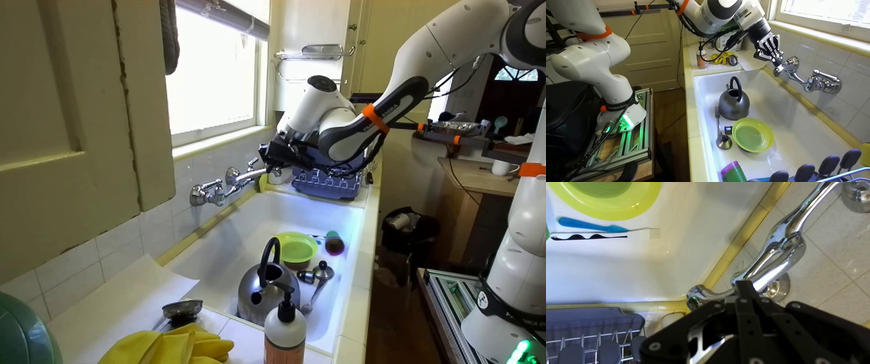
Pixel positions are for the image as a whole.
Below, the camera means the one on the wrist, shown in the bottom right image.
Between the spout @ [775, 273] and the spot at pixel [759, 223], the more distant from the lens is the spot at pixel [759, 223].
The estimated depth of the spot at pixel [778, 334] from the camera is 9.5 cm.
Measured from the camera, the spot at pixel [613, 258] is 52.6 cm away.
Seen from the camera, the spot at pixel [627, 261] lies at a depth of 54.5 cm.
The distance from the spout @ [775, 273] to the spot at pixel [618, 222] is 41.6 cm.
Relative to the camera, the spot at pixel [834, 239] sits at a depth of 28.6 cm.
